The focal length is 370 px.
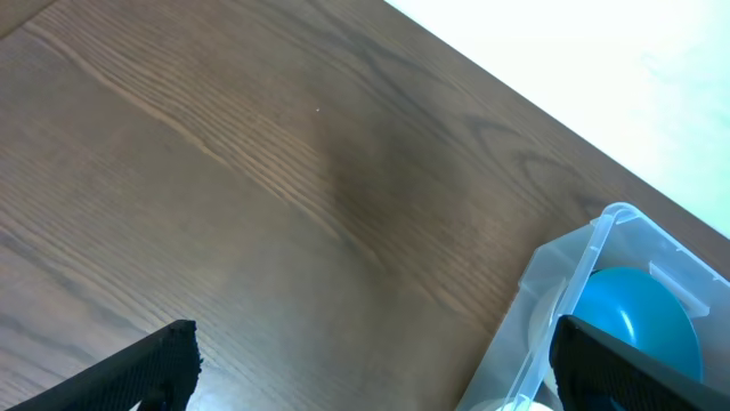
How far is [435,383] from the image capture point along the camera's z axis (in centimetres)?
42.3

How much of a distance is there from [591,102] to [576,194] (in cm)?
13.3

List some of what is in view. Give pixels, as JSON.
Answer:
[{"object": "container", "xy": [548, 299]}]

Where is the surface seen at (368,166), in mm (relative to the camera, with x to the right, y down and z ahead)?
(2, -52, 481)

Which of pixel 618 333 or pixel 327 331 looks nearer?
pixel 327 331

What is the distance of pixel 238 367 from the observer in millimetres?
382

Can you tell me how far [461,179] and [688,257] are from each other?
10.14 inches

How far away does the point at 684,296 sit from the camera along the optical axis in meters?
0.419

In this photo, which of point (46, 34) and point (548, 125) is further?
point (548, 125)

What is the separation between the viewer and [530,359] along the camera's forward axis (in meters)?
0.344

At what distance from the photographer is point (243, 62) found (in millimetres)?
482

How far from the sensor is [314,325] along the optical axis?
1.347 feet

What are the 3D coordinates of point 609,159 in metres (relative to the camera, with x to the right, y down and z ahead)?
(0.383, -0.074, 0.579)

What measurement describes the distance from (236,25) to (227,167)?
0.205 metres

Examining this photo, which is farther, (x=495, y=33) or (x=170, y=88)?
(x=495, y=33)

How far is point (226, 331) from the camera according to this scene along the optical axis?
1.276 ft

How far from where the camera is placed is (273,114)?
1.543ft
